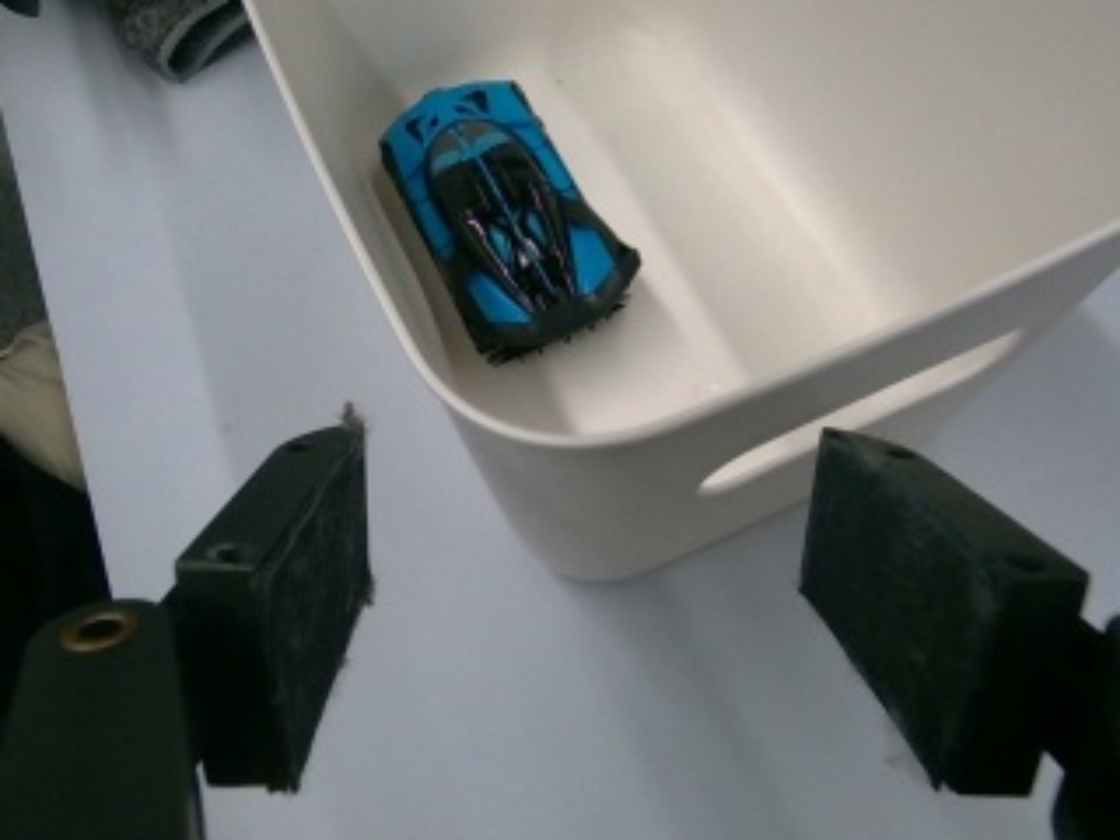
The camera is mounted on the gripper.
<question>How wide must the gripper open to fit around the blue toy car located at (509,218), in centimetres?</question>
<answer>6.1 centimetres</answer>
